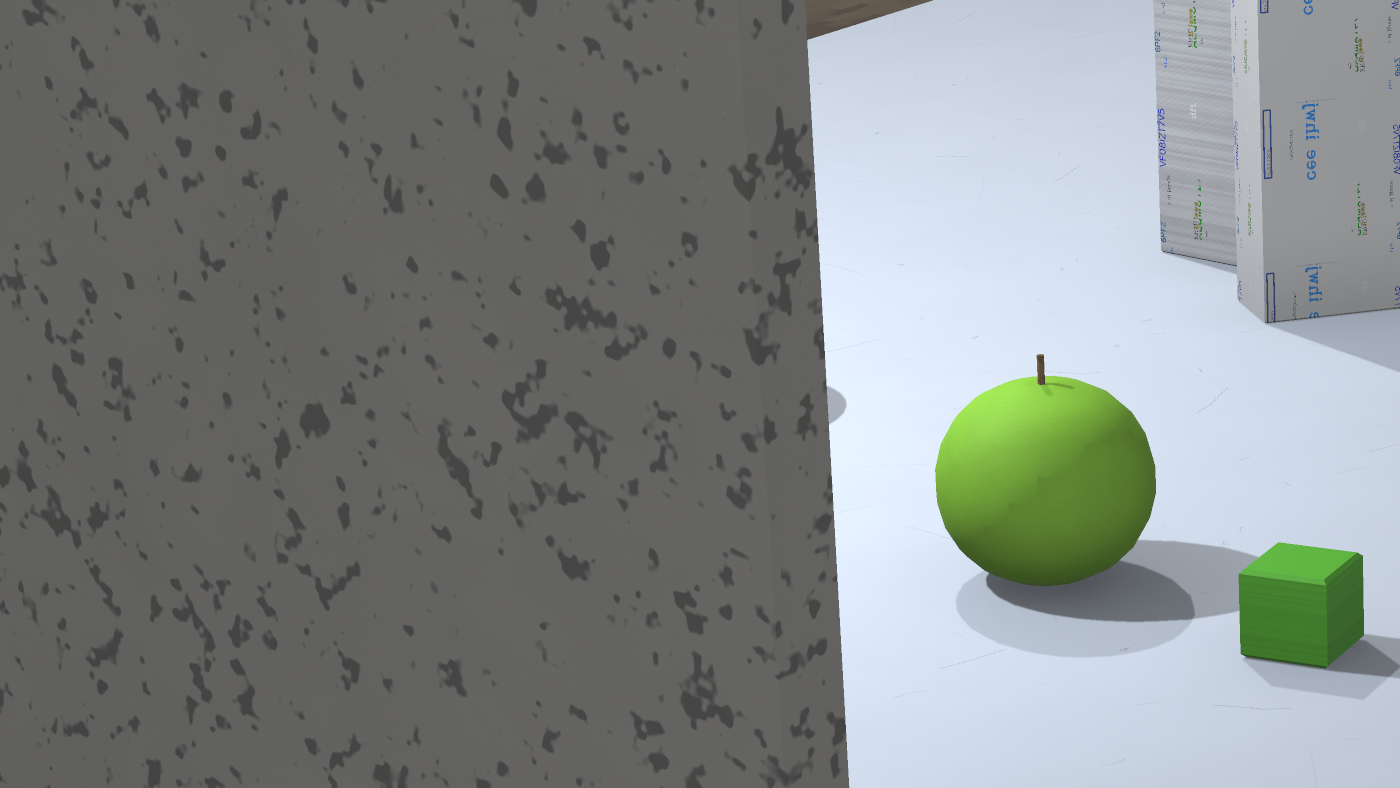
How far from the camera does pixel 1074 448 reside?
135.9 cm

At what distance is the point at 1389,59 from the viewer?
1.654 m

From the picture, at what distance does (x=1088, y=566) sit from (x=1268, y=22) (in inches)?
13.87

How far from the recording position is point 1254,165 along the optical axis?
5.466 ft

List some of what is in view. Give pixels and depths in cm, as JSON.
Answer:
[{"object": "block", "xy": [1301, 604], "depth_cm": 130.2}]

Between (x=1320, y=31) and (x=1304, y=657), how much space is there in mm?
414

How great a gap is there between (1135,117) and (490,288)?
122.6 centimetres

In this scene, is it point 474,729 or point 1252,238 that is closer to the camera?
point 474,729

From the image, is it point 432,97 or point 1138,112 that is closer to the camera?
point 432,97

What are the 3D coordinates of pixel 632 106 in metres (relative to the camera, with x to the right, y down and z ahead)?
(-0.013, -0.056, 0.801)

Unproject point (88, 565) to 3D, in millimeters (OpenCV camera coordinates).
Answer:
(-144, 40, 957)

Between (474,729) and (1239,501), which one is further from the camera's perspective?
(1239,501)

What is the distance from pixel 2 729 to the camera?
3.273 ft

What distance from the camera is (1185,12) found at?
1747 millimetres

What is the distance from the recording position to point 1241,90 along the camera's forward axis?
1.672 m

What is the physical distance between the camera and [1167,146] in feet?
5.819

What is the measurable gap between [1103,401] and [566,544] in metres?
0.557

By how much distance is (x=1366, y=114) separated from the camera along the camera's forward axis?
1.659 m
